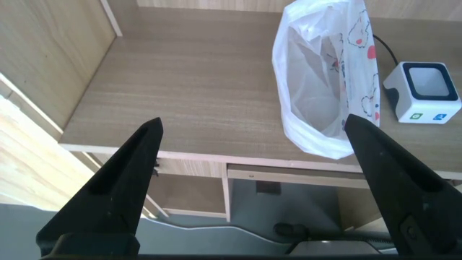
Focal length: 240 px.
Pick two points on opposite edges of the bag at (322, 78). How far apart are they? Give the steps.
True size ≈ 16.5 cm
Opposite edges: (277, 84), (376, 72)
Apparent size = √((376 − 277)² + (84 − 72)²) = 100 px
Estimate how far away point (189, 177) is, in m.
1.016
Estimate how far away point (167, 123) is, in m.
0.468
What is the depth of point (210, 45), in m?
0.598
